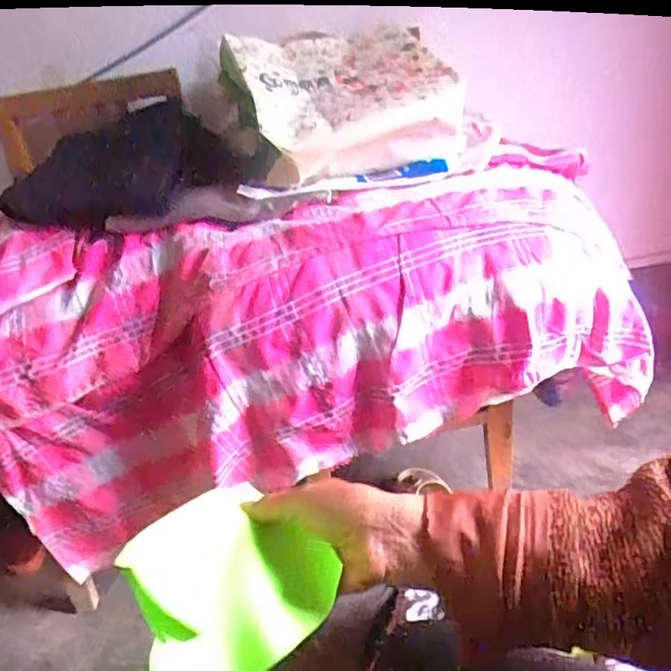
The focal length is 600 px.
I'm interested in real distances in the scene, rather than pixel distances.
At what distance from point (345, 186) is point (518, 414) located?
0.659 m

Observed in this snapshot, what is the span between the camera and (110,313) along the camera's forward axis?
2.861 feet

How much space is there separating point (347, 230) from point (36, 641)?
87.1 centimetres

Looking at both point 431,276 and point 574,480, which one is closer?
point 431,276

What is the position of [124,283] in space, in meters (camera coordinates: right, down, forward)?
(-0.307, -0.076, 0.878)

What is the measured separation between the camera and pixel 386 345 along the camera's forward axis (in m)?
0.823

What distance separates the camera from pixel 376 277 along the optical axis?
80.8 cm

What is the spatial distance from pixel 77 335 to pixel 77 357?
0.105 feet

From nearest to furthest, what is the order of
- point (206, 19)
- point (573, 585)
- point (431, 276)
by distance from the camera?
point (573, 585) → point (431, 276) → point (206, 19)

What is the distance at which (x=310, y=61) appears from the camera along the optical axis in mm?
1005

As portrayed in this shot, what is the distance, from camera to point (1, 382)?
85.6 centimetres

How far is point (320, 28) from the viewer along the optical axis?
1082 millimetres

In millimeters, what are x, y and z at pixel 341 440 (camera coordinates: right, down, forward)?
(10, 155, 890)

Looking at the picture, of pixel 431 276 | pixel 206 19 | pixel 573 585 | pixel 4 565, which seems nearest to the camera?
pixel 573 585

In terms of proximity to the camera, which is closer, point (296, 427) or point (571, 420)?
point (296, 427)

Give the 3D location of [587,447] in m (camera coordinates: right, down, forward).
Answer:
(0.530, 0.235, 1.262)

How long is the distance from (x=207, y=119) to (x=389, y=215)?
0.407 metres

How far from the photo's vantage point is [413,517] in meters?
0.381

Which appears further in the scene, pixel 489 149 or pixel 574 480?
pixel 574 480

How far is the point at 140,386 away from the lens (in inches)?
35.25

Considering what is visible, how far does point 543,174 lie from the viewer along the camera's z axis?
983 mm

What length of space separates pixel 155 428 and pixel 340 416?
0.971ft

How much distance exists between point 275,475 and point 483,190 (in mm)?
538
